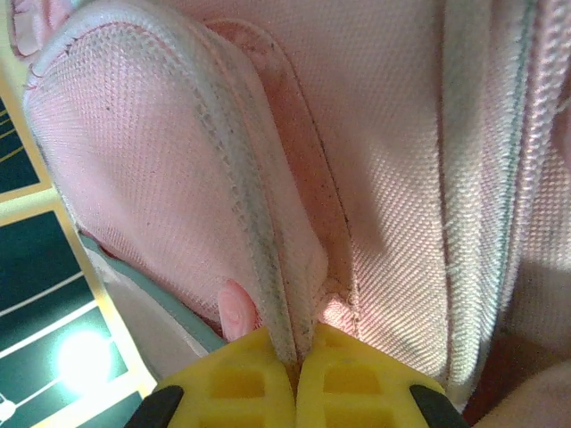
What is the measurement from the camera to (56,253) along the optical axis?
0.532 metres

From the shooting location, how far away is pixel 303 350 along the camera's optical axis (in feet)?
0.240

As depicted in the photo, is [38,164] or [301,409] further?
[38,164]

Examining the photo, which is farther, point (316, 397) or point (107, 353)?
point (107, 353)

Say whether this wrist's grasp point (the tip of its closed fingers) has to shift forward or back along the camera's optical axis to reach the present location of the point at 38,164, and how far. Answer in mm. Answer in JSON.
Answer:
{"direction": "forward", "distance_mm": 411}

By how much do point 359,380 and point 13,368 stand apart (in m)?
0.641

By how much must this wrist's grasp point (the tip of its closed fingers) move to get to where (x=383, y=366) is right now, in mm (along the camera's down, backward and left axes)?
(-6, 26, -17)

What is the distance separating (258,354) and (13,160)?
568mm

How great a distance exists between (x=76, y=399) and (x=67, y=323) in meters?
0.132

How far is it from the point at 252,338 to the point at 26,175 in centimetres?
55.8

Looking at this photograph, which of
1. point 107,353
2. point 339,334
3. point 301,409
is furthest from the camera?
point 107,353

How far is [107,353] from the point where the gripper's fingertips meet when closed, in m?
0.615

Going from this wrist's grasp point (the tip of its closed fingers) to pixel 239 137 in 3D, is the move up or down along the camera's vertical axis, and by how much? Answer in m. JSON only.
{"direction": "up", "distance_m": 0.050}

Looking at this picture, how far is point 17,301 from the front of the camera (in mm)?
511

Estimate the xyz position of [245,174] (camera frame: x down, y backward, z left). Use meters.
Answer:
(-0.009, -0.069, 0.008)

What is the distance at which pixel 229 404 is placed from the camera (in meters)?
0.060

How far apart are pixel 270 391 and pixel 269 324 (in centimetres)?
1.4

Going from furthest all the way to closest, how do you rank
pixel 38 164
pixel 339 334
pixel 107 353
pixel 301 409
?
pixel 107 353 → pixel 38 164 → pixel 339 334 → pixel 301 409

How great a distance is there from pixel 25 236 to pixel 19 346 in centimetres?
16.5

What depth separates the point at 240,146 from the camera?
69mm

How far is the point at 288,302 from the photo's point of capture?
0.073m

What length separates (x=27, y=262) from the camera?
51.1 cm

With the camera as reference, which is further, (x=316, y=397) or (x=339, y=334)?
(x=339, y=334)

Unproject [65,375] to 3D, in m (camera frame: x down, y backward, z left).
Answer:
(0.253, -0.558, 0.351)

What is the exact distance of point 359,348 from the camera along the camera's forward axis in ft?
0.248

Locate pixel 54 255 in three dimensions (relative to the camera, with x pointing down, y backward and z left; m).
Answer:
(0.057, -0.530, 0.350)

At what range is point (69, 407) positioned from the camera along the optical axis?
0.567 meters
